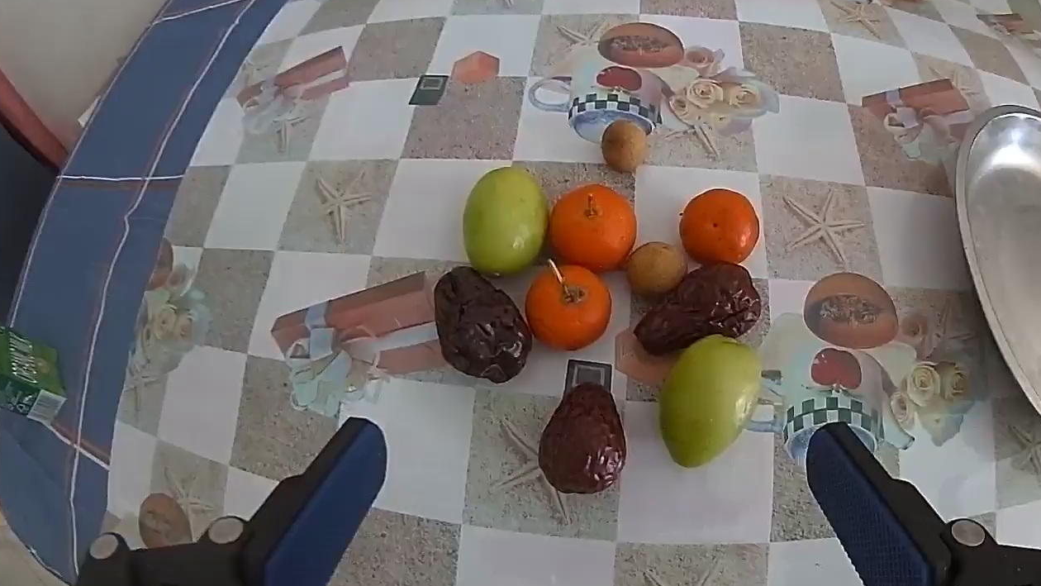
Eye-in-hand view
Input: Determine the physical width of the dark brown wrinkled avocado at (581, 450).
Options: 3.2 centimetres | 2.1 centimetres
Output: 3.2 centimetres
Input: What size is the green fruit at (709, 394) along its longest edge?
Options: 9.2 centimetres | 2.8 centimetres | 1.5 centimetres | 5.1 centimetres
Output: 5.1 centimetres
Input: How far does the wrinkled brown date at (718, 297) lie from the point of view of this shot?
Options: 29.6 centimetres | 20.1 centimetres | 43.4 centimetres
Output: 20.1 centimetres
